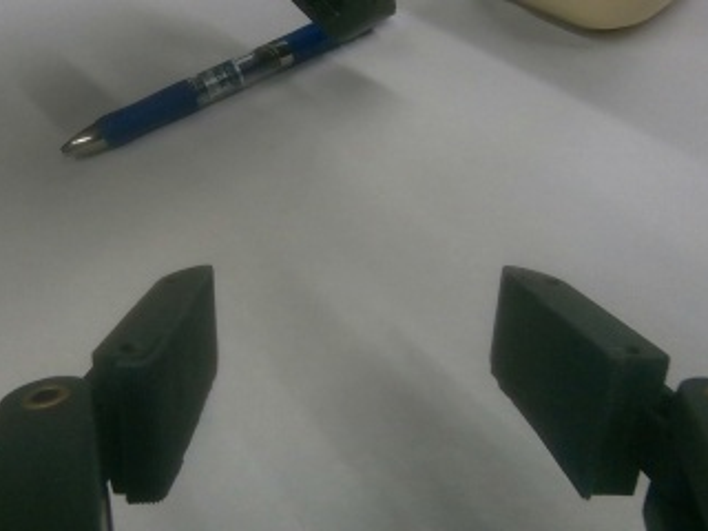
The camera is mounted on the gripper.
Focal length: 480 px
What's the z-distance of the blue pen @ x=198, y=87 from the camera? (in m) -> Close to 0.184 m.
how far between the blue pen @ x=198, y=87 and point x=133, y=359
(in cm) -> ~15.1 cm
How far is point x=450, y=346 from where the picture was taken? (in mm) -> 139 mm.
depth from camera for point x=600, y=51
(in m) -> 0.203 m.
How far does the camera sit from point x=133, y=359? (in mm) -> It's about 62 mm away.
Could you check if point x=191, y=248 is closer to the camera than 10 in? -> yes
